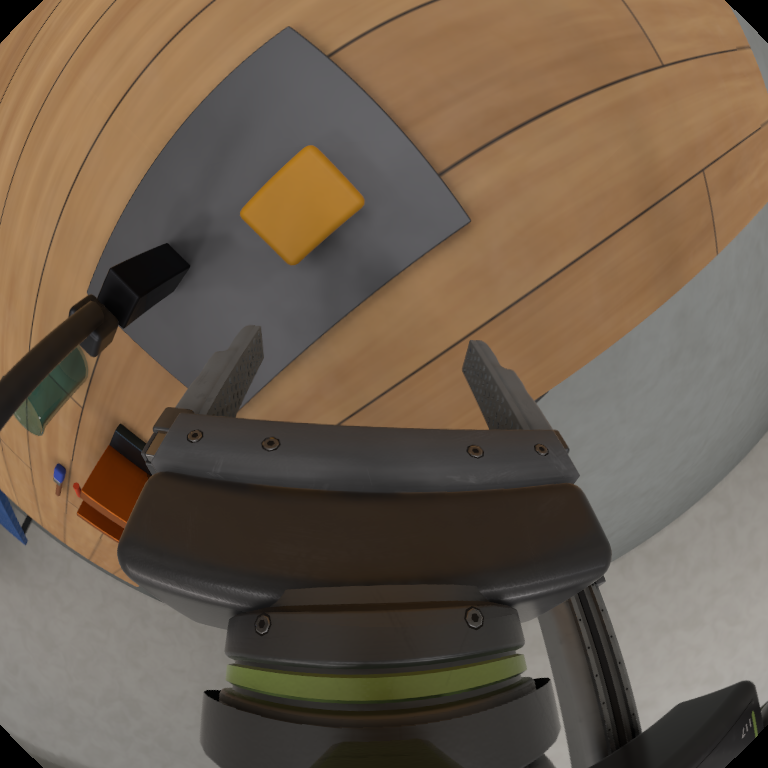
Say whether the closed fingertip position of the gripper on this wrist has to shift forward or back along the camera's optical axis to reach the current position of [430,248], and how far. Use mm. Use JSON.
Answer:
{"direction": "forward", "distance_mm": 39}

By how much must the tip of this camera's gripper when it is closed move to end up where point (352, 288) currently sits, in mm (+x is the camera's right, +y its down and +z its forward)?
(-13, -50, 53)

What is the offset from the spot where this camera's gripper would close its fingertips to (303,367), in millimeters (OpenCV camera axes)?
(-60, 5, 98)

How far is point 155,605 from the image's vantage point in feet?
12.63

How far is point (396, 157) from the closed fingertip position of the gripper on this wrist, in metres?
0.13

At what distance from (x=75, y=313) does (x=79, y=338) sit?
0.01 metres

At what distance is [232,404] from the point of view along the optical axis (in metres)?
0.12

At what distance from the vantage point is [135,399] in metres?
0.27

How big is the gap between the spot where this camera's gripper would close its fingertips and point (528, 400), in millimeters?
86

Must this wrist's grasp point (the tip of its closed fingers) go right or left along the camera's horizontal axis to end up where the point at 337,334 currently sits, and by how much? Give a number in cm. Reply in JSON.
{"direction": "left", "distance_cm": 2.8}

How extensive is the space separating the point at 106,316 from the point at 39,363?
55mm

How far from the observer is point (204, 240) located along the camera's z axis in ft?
0.60

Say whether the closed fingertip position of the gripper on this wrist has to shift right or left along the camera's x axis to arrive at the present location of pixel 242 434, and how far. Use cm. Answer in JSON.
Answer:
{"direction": "left", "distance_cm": 2.5}

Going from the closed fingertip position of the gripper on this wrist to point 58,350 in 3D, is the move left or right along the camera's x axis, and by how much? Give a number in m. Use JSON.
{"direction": "left", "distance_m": 0.144}

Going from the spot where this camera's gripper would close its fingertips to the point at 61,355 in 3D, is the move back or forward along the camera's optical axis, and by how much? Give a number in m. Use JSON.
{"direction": "back", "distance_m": 0.073}

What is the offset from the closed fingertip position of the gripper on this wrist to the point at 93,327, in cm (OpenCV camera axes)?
(-14.5, -1.1, -5.1)

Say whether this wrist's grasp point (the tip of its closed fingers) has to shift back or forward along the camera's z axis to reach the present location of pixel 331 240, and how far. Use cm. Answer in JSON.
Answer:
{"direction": "forward", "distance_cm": 3.2}

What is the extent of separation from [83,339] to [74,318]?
1.3 cm

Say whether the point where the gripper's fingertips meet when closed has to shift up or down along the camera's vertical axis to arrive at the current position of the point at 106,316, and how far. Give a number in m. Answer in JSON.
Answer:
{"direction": "up", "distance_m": 0.019}

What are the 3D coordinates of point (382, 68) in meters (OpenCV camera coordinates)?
(-0.001, -0.209, 0.128)
